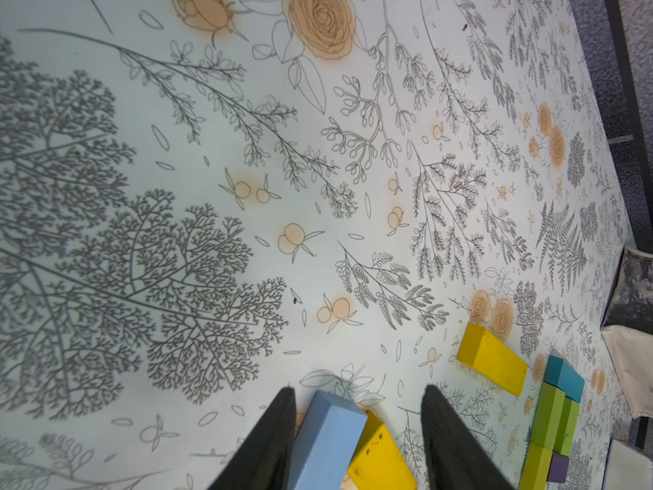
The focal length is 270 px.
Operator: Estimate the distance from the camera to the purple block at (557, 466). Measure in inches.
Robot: approx. 11.5 inches
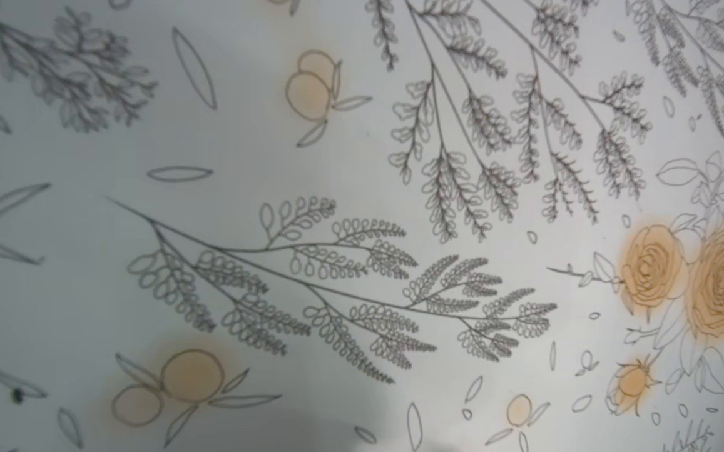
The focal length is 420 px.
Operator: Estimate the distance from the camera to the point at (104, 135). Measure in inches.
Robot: approx. 3.3 inches
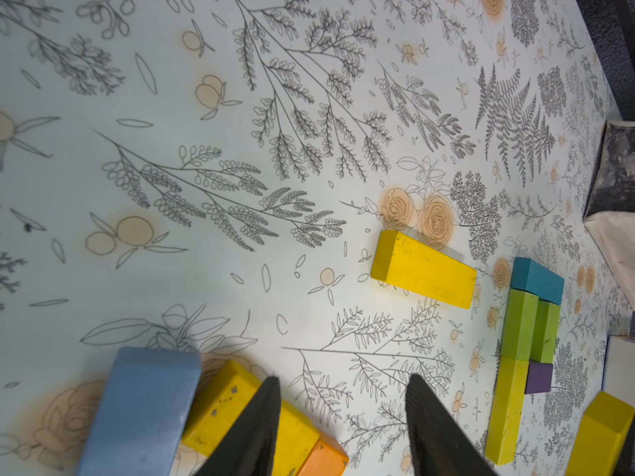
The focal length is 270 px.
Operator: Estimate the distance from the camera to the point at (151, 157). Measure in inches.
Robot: approx. 4.4 inches
